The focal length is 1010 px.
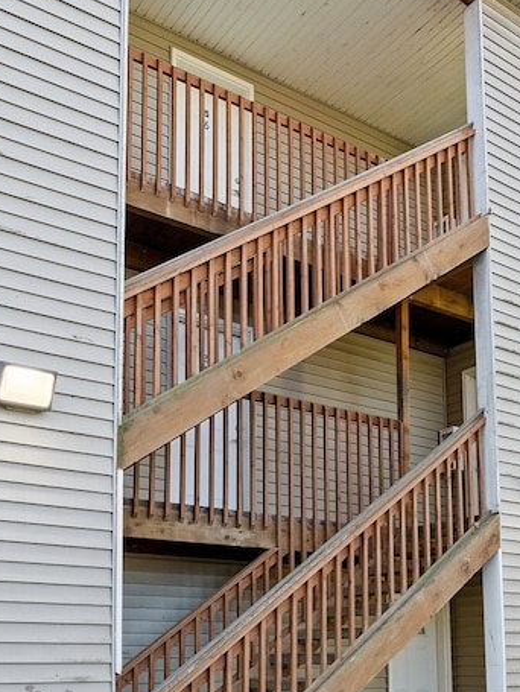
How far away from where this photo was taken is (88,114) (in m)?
5.99

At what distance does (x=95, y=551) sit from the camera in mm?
5525

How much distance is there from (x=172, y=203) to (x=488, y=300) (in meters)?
2.82

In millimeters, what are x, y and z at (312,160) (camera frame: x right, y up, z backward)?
(425, 1518, -8298)

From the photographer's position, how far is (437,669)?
35.5 ft

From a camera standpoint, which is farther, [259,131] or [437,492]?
[259,131]

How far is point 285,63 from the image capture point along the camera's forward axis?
32.8 feet

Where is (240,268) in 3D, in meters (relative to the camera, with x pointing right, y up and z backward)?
(-0.13, 0.51, -6.69)

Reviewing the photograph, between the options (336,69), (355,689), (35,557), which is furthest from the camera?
(336,69)

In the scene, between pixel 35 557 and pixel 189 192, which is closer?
pixel 35 557

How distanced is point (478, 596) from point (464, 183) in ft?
15.4

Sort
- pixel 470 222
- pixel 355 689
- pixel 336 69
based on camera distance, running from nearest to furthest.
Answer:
1. pixel 355 689
2. pixel 470 222
3. pixel 336 69

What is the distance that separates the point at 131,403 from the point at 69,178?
1386 mm

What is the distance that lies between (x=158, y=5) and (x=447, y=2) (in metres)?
2.56

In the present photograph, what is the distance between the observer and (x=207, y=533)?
7425 millimetres

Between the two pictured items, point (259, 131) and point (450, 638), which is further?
point (450, 638)

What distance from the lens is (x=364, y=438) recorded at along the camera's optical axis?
995 centimetres

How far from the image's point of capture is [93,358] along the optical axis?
5.72 meters

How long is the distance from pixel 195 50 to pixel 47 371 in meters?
5.11

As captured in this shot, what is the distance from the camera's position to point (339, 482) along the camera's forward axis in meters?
9.09

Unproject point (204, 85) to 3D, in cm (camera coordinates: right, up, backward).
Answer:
(-42, 196, -759)

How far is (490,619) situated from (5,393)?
4561mm

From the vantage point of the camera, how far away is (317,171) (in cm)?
947
